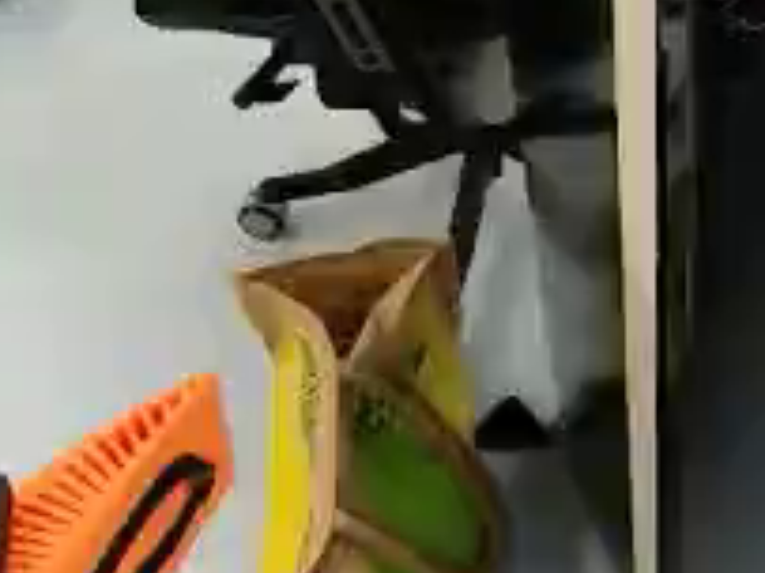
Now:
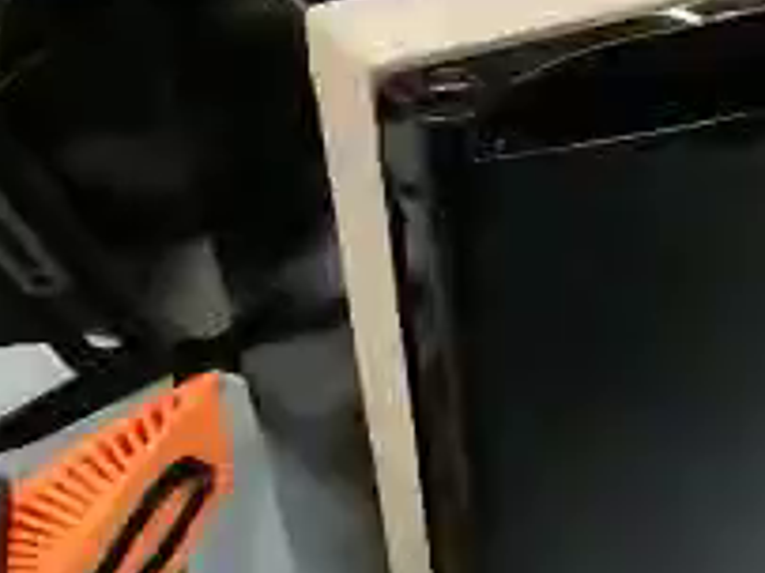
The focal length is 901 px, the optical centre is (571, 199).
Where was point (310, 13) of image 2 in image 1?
out of view
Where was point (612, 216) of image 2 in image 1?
out of view
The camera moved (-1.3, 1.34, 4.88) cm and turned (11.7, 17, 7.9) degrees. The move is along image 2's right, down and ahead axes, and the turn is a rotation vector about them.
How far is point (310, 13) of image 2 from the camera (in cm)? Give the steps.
Match in image 1: out of view, so can't triangulate
Estimated depth ≈ 26.0 cm
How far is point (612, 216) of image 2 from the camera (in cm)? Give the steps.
Match in image 1: out of view, so can't triangulate
Estimated depth ≈ 24.5 cm
